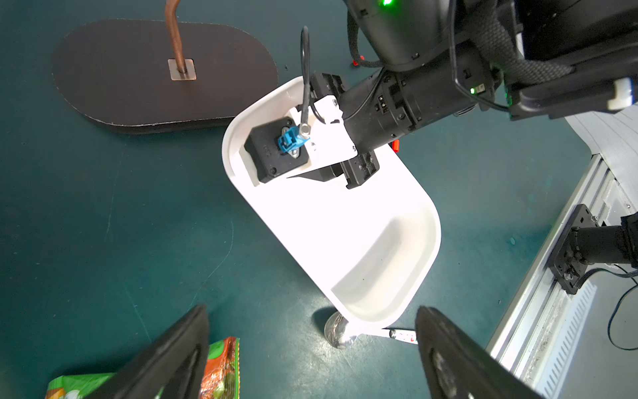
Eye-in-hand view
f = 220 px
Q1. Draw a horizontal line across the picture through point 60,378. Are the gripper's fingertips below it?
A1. no

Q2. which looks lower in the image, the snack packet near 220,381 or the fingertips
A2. the snack packet near 220,381

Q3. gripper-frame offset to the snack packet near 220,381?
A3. 0.077 m left, 0.120 m down and 0.035 m forward

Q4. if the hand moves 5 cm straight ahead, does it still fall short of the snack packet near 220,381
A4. no

